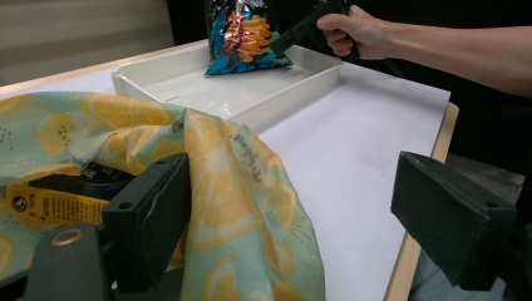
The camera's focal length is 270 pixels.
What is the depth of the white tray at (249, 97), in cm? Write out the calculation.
Real span ≈ 32.1 cm
Edges: (113, 79), (326, 88)
Span in pixels = √((326 − 113)² + (88 − 79)²) = 213 px
Distance = focal length × real span ÷ span in pixels = 270 × 32.1 ÷ 213 = 40.7 cm
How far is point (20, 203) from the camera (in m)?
0.17
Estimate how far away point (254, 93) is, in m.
0.43
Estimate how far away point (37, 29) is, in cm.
123.0
